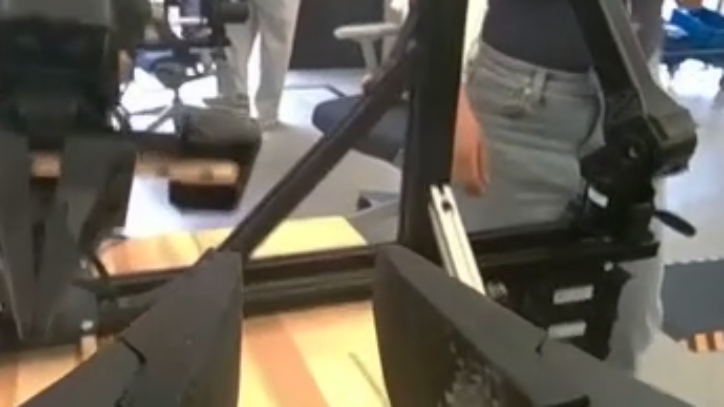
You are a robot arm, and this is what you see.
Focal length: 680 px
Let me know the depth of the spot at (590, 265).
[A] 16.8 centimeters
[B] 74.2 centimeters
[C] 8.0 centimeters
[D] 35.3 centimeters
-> [B] 74.2 centimeters
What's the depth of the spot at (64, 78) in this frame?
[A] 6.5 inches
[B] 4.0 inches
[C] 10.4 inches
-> [C] 10.4 inches
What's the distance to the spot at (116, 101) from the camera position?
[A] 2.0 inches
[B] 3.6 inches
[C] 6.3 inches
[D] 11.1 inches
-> [D] 11.1 inches
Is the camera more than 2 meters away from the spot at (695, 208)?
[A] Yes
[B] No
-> [A] Yes
